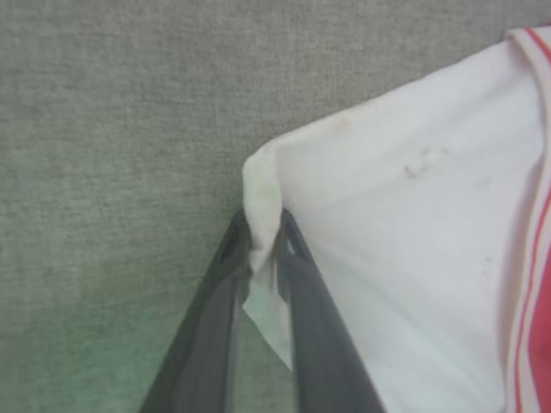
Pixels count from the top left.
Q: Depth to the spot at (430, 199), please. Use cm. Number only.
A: 10.1
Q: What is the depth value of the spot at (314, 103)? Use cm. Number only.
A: 8.6
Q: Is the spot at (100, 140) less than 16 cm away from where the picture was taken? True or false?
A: true
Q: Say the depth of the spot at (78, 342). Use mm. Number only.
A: 87
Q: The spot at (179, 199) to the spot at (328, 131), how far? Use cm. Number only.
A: 5.1
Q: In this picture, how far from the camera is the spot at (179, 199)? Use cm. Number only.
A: 8.4
